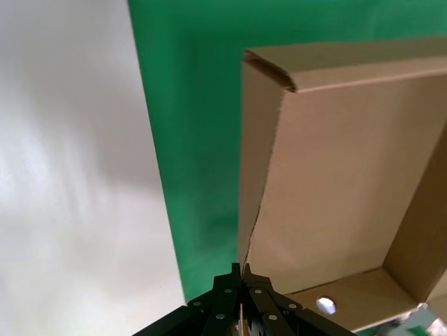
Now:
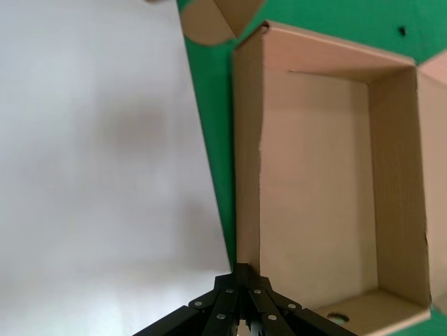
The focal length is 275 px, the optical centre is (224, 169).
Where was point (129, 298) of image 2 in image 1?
[41, 123]
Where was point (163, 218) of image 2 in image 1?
[72, 44]
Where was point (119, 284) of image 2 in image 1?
[27, 107]
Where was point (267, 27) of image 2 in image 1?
moved
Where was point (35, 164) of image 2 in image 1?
out of view
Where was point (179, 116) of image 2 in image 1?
out of view
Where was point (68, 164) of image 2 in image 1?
out of view
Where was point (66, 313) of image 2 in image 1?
out of view
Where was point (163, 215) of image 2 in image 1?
[71, 41]
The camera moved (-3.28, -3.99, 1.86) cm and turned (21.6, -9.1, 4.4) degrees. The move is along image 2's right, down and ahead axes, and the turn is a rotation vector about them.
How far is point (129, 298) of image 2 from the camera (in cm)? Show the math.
In image 1: (41, 123)
Lens distortion: small
Corrected for the turn = (41, 123) rotated by (-21.6, 9.1, -4.4) degrees = (97, 239)
Shift in y = 239 - 298 = -59 px
Pixels from centre = 239 - 169 = 70 px
Depth = (focal length * move down - pixels from centre * move ahead) / shift = (275 * (-3.99) - 70 * 1.86) / (-59) = (-1097.25 - 130.2) / (-59) = -1227.45 / (-59) = 20.8 cm
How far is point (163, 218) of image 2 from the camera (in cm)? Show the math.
In image 1: (72, 44)
Lens distortion: small
Corrected for the turn = (72, 44) rotated by (-21.6, 9.1, -4.4) degrees = (130, 168)
Shift in y = 168 - 218 = -50 px
Pixels from centre = 168 - 169 = -1 px
Depth = (focal length * move down - pixels from centre * move ahead) / shift = (275 * (-3.99) - (-1) * 1.86) / (-50) = (-1097.25 - (-1.86)) / (-50) = -1095.39 / (-50) = 21.9 cm
